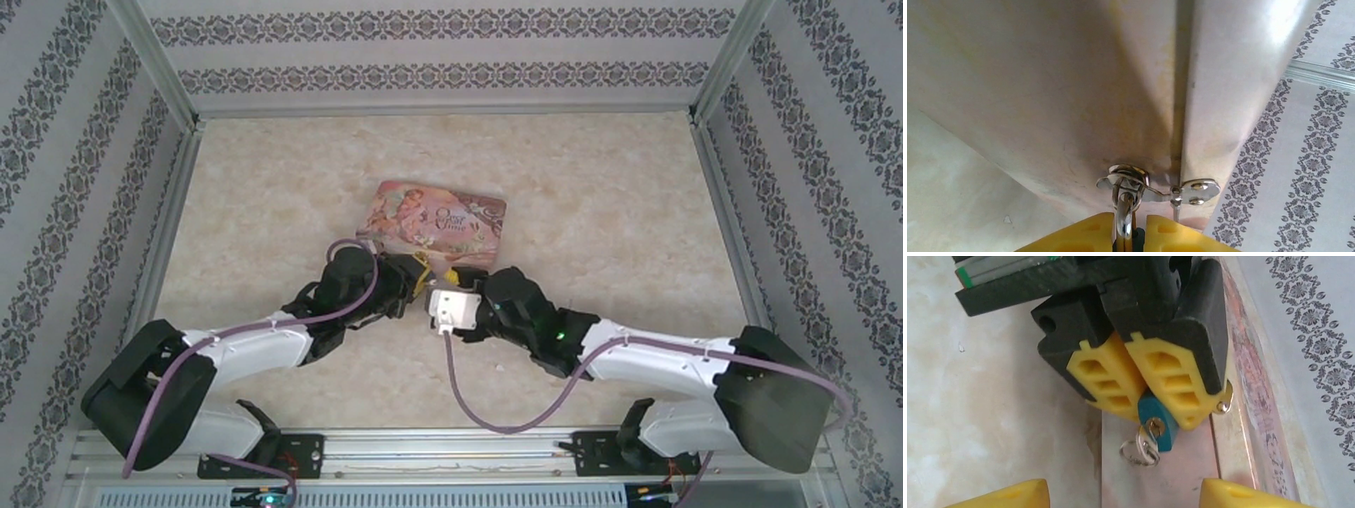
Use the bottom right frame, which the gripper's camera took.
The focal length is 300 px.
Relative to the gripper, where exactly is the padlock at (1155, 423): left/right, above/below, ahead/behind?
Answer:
1.2 centimeters to the right; 0.5 centimeters up; 3.1 centimeters forward
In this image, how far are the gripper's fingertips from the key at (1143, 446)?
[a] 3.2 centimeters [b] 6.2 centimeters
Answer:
a
